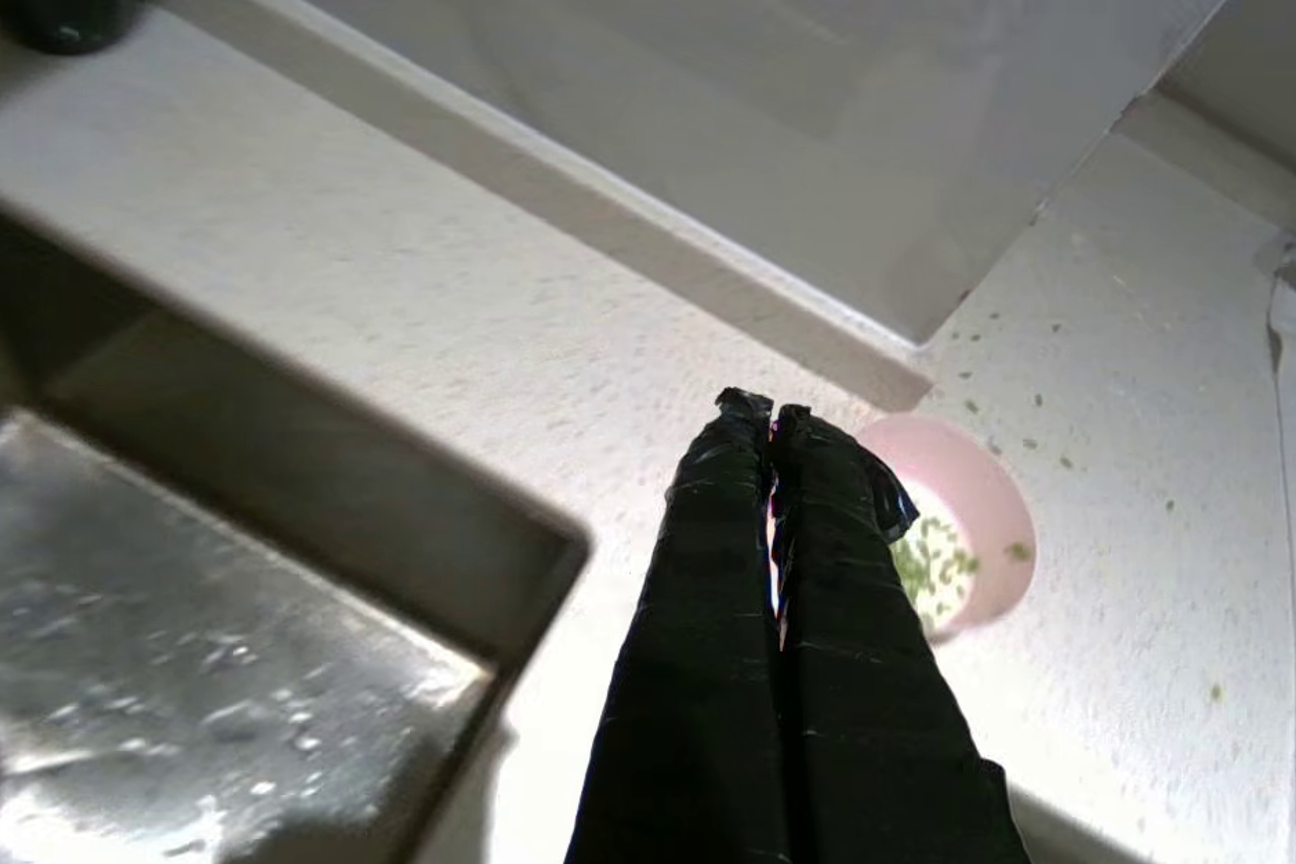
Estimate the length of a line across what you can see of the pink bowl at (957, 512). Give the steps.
Real size ≈ 11.9 cm
Endpoints: (920, 415), (997, 617)
Apparent size = √((997 - 920)² + (617 - 415)²) = 216 px
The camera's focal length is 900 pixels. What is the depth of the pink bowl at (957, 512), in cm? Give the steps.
Depth = focal length × real size / apparent size = 900 × 11.9 / 216 = 49.6 cm
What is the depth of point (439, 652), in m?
0.607
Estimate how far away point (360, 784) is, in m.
0.562
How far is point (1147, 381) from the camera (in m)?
0.620
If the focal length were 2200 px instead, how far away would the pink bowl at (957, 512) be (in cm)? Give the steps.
Depth = focal length × real size / apparent size = 2200 × 11.9 / 216 = 121.2 cm
